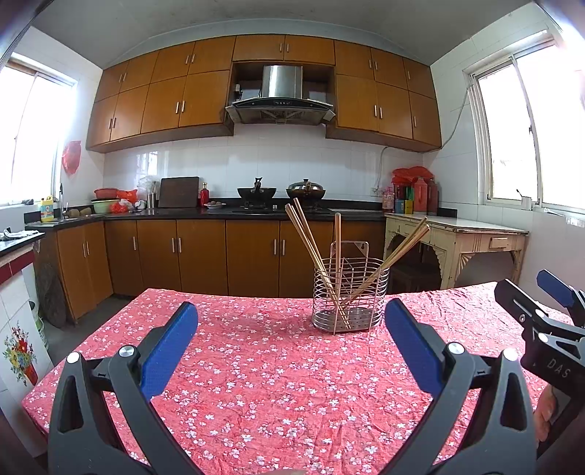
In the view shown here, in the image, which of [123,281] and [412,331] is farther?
[123,281]

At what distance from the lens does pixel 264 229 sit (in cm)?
152.9

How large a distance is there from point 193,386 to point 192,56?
232.0cm

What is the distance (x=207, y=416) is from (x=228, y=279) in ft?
4.696

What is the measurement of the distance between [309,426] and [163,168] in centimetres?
235.4

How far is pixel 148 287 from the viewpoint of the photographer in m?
1.543

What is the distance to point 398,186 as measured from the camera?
6.562 ft

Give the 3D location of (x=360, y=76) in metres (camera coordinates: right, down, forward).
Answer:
(0.603, -1.419, 1.556)

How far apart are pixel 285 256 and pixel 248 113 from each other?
120.4 cm

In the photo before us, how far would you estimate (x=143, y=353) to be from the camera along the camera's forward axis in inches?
2.44

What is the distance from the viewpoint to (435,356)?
0.198ft

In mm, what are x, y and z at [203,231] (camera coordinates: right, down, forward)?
(-616, -43, 1497)

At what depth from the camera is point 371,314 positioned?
45.0cm

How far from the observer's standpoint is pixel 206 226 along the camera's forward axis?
1493mm

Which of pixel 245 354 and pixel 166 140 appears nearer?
pixel 245 354

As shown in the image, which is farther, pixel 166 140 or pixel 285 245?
pixel 166 140

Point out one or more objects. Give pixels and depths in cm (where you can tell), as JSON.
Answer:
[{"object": "red flowered cloth", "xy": [278, 383], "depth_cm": 27.0}, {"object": "wire utensil holder", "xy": [351, 296]}]

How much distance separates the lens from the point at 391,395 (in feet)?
0.762
